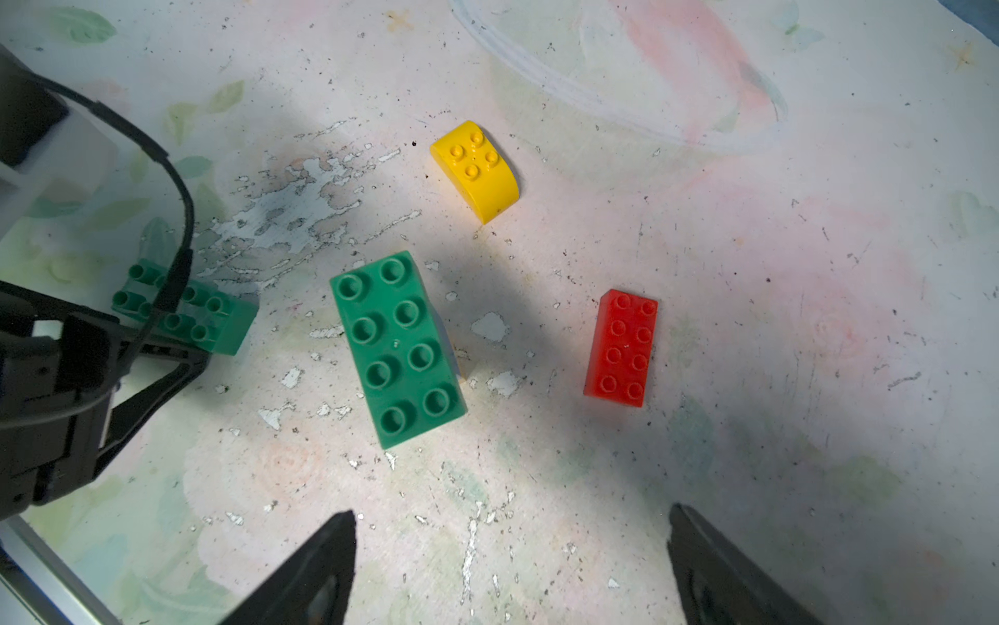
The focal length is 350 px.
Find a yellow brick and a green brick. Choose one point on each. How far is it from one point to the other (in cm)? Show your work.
Yellow brick: at (466, 154), depth ≈ 23.3 cm
Green brick: at (400, 346), depth ≈ 13.0 cm
Offset in the image plane ≈ 11.2 cm
Depth offset = 23.3 − 13.0 = 10.3 cm
Total distance = √(offset in the image plane² + depth offset²) = √(11.2² + 10.3²) = 15.2 cm
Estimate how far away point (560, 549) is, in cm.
21.1
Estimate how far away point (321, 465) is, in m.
0.21
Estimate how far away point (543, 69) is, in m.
0.27
